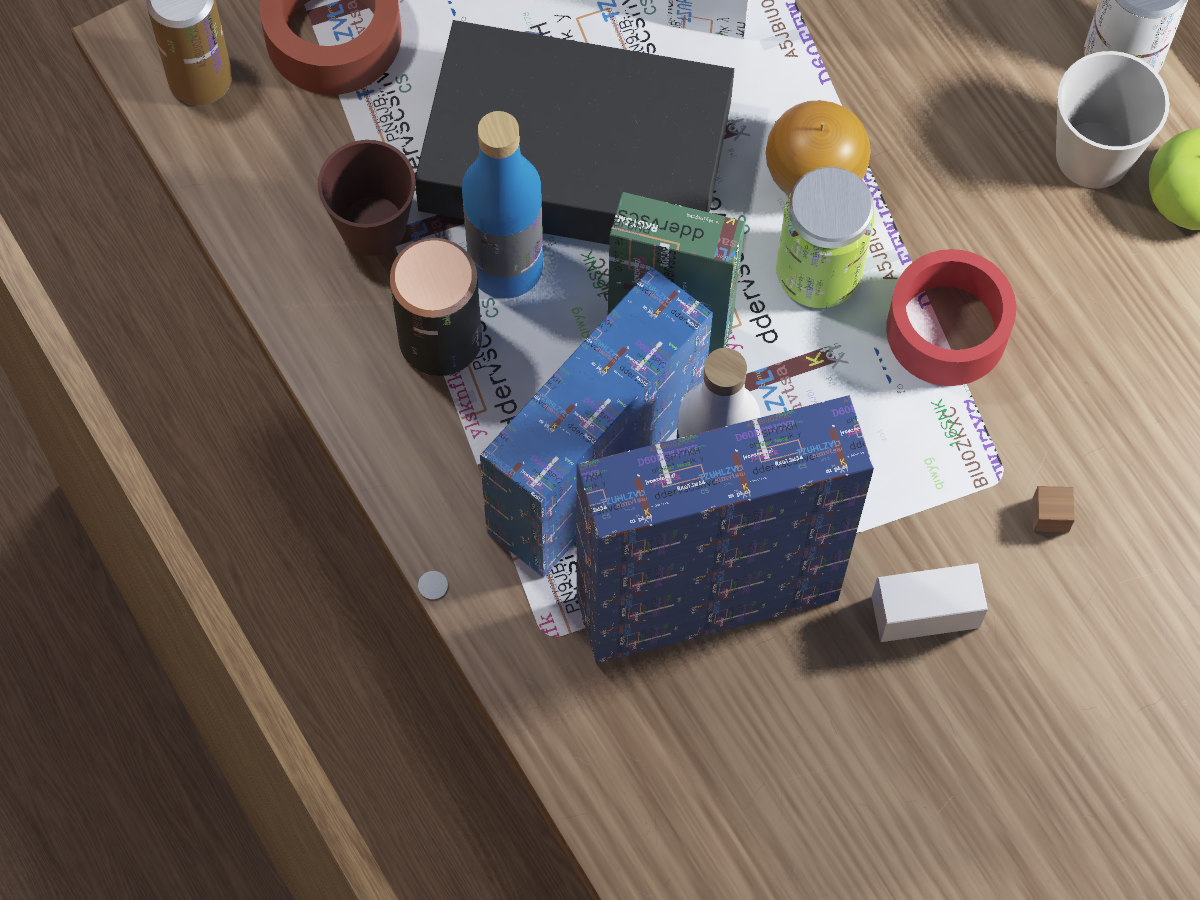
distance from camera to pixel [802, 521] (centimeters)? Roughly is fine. About 197 centimeters.
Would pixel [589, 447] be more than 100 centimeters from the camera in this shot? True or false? True.
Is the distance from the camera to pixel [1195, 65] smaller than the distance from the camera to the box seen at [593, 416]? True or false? False.
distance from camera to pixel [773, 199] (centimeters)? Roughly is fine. About 230 centimeters.
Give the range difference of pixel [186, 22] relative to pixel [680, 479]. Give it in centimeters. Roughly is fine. About 30 centimeters.
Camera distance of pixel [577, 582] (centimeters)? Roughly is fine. About 214 centimeters.
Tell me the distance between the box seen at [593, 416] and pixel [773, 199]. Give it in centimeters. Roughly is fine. About 34 centimeters.
